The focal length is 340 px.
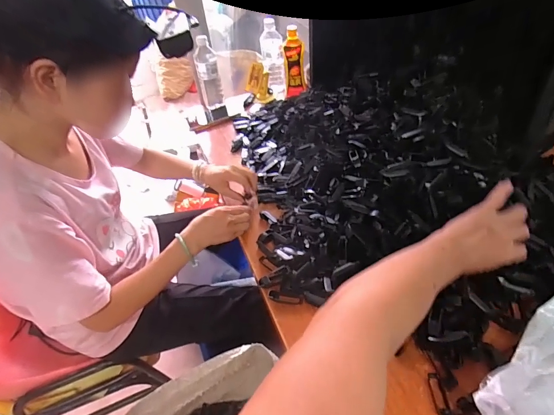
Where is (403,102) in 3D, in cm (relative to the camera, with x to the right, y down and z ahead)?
(25.5, -21.1, 69.3)

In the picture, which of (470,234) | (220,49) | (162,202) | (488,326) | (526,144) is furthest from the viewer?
(162,202)

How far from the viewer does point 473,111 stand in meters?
0.662

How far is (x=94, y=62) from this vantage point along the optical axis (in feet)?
1.516

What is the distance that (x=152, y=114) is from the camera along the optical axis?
101.55 inches

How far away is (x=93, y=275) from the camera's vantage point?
1.867 feet

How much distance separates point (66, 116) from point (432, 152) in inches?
22.53

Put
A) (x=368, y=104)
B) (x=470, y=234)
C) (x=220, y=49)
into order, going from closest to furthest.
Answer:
1. (x=470, y=234)
2. (x=368, y=104)
3. (x=220, y=49)

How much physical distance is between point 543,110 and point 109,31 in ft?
2.202

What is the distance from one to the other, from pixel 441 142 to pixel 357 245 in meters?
0.245

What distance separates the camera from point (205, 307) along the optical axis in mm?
754

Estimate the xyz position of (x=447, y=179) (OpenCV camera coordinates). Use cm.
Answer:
(27.1, -4.4, 54.7)

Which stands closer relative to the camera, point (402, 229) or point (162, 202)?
point (402, 229)

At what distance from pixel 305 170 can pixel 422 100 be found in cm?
26.5

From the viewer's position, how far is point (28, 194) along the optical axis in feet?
1.626

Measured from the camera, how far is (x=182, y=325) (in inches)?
29.14

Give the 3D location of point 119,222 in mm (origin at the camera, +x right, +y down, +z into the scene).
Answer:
(-358, 34, 780)

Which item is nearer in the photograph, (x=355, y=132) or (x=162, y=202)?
(x=355, y=132)

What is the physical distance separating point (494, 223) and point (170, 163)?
0.682 m

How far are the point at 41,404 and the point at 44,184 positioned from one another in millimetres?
517

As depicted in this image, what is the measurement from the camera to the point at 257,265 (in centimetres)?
63.3

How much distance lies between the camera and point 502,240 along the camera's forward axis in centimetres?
44.3

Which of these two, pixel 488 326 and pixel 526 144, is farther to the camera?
pixel 526 144
